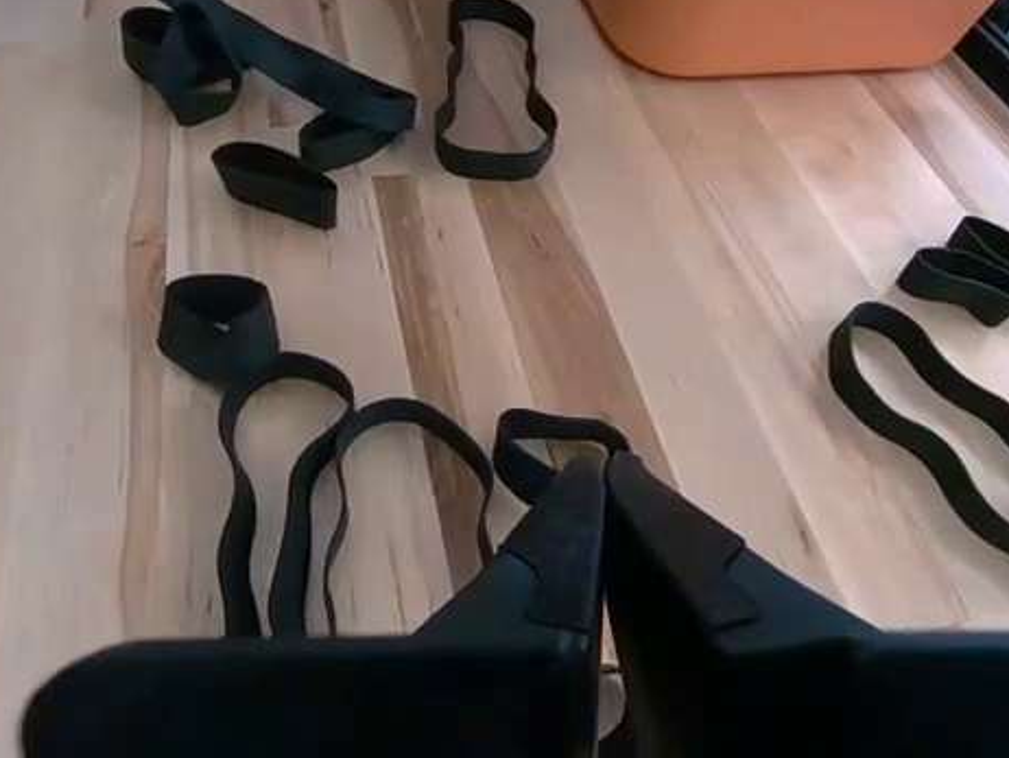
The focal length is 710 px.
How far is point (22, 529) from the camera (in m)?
0.218
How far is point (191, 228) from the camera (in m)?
0.297
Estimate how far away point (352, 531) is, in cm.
23.4
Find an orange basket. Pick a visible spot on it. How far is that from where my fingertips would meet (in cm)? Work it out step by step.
Where the fingertips would meet: pixel (610, 485), depth ~ 10.9 cm
Orange basket: pixel (695, 25), depth ~ 37.8 cm
Ahead = object depth - fingertip depth = 37.8 - 10.9 = 26.9 cm
Right of the fingertips ~ 7.2 cm
Down from the fingertips ~ -20.0 cm
Total distance = sqrt(ahead**2 + right**2 + down**2) = sqrt(26.9**2 + 7.2**2 + (-20.0)**2) = 34.3 cm
